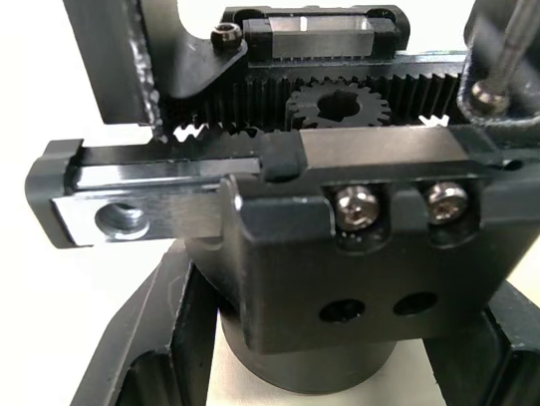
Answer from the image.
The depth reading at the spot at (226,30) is 6.5 cm.
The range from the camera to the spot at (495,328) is 6.0 cm.
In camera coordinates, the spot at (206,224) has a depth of 5.4 cm.
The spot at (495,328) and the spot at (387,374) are 4.0 cm apart.
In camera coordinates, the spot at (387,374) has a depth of 9.2 cm.
